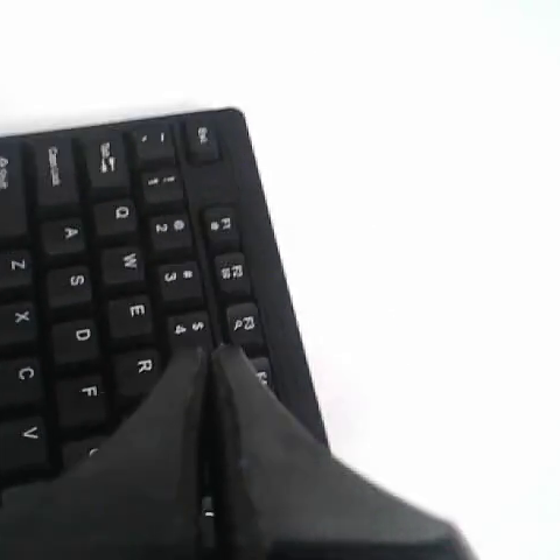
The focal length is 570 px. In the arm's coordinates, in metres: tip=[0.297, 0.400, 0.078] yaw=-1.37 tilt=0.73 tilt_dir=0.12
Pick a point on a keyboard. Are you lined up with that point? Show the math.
Keyboard: pixel (50, 263)
Going straight down, the gripper lands at: (179, 445)
Error right in the picture ≈ -0.049 m
Error up in the picture ≈ 0.060 m
Picture right, in the arm's axes = (cos(yaw), sin(yaw)) = (cos(-1.37), sin(-1.37)) = (0.199, -0.980)
Picture up, in the arm's axes = (-sin(yaw), cos(yaw)) = (0.980, 0.199)
Move = error right × picture right + error up × picture up = -0.049 × (0.199, -0.980) + 0.060 × (0.980, 0.199) = (0.049, 0.060) m
Target = tip + move = (0.297, 0.400) + (0.049, 0.060) = (0.346, 0.460) m
Distance to move = √(0.049² + 0.060²) = 0.077 m
Lined up (within 0.02 m)? 0.077 ≥ 0.02, so no
